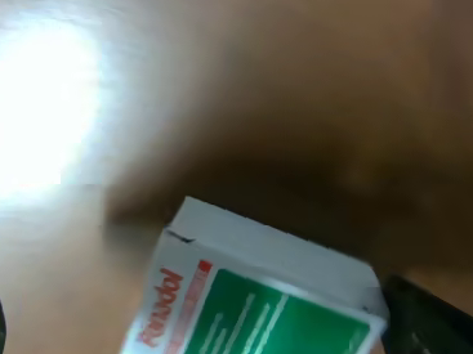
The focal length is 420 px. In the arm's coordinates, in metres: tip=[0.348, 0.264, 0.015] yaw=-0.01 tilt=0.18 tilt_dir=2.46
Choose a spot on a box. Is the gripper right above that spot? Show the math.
Box: pixel (257, 328)
Spot straight below the gripper: (179, 320)
Gap right in the picture ≈ 0.017 m
Gap up in the picture ≈ 0.002 m
Picture right, in the arm's axes = (cos(yaw), sin(yaw)) = (cos(-0.01), sin(-0.01)) = (1.000, -0.010)
Picture up, in the arm's axes = (-sin(yaw), cos(yaw)) = (0.010, 1.000)
Move = gap right · picture right + gap up · picture up = 0.017 · (1.000, -0.010) + 0.002 · (0.010, 1.000) = (0.017, 0.002) m
Target = tip + move = (0.348, 0.264) + (0.017, 0.002) = (0.365, 0.266) m
Length of the move = √(0.017² + 0.002²) = 0.017 m
Lined up (within 0.02 m)? 0.017 < 0.02, so yes
